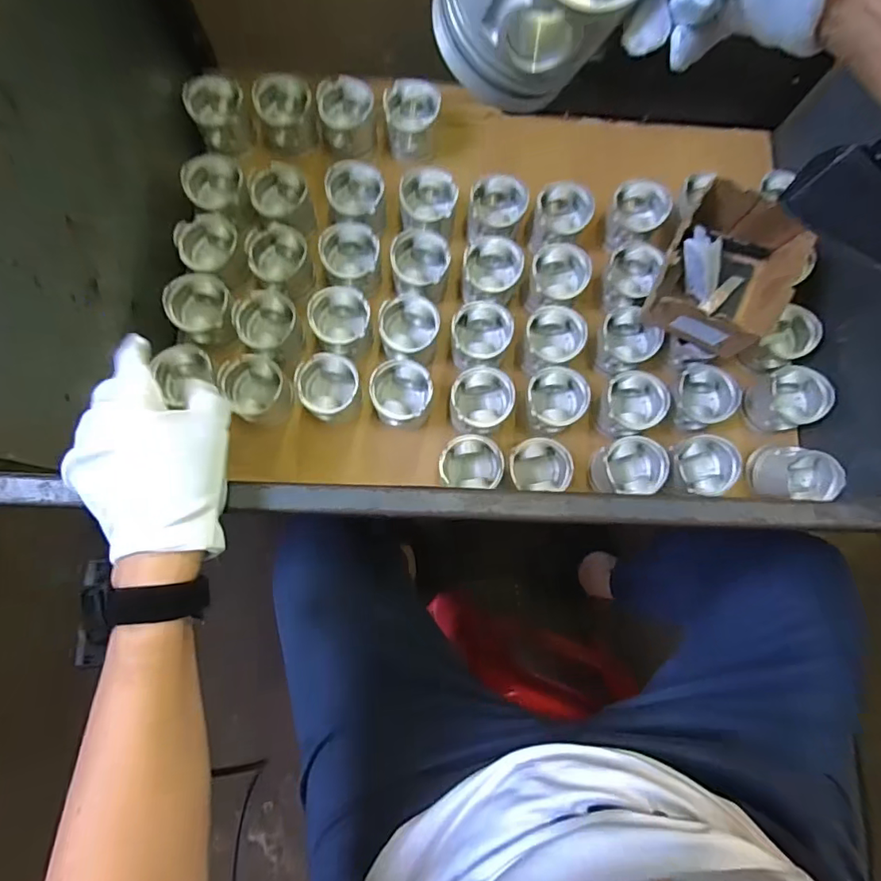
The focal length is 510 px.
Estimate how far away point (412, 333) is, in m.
0.778
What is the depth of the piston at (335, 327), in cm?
81.7
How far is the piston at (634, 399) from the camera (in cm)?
80.7
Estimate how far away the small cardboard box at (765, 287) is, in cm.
76.4
